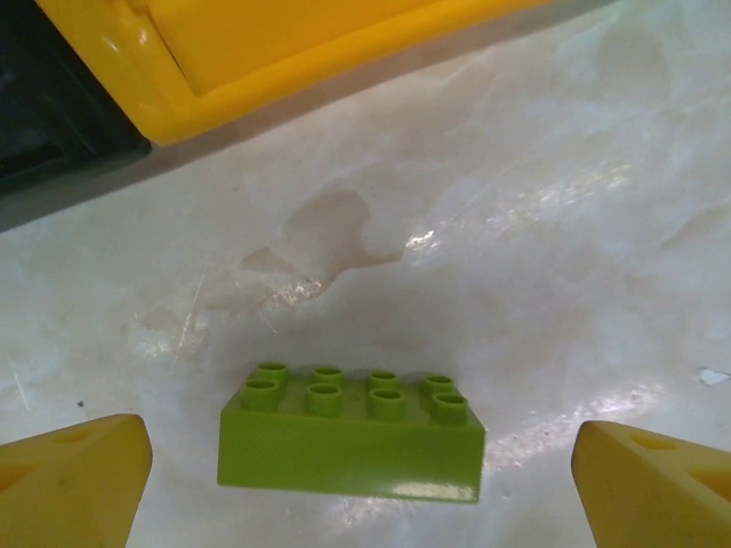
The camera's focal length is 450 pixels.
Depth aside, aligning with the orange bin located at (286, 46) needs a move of two centimetres left and seven centimetres up.
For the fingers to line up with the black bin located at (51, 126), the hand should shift six centimetres left.
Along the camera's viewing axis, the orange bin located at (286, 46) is nine centimetres out.
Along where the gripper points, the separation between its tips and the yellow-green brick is one centimetre.
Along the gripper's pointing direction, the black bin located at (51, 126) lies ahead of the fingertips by three centimetres.
